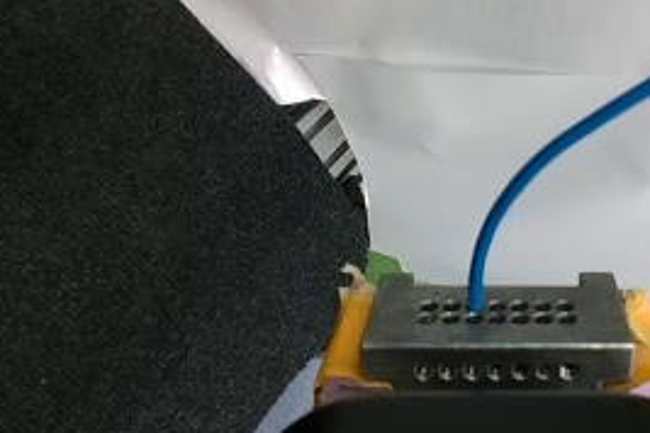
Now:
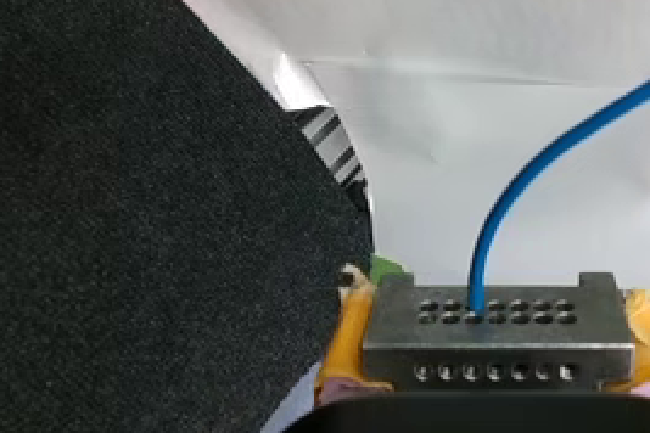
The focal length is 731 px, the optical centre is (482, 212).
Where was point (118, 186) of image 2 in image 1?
[110, 181]
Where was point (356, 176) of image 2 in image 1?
[351, 170]
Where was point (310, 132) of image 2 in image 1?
[304, 126]
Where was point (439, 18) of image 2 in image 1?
[432, 8]
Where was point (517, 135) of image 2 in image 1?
[512, 126]
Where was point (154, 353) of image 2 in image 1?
[149, 350]
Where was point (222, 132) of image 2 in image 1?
[215, 127]
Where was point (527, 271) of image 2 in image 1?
[523, 263]
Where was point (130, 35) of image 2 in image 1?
[120, 29]
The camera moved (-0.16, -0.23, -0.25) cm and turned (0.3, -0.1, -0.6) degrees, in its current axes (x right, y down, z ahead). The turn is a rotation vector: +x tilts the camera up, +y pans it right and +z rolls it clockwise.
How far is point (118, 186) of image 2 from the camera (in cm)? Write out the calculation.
In image 1: (110, 181)
Lens distortion: small
Corrected for the turn = (110, 181) rotated by (-0.3, 0.1, 0.6) degrees = (112, 181)
Parallax in x = 112 - 118 = -6 px, too small to triangulate
Depth ~ 43.4 cm
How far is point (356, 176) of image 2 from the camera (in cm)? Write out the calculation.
In image 1: (351, 170)
Lens distortion: small
Corrected for the turn = (351, 170) rotated by (-0.3, 0.1, 0.6) degrees = (353, 172)
Parallax in y = 172 - 176 = -4 px, too small to triangulate
Depth ~ 58.4 cm
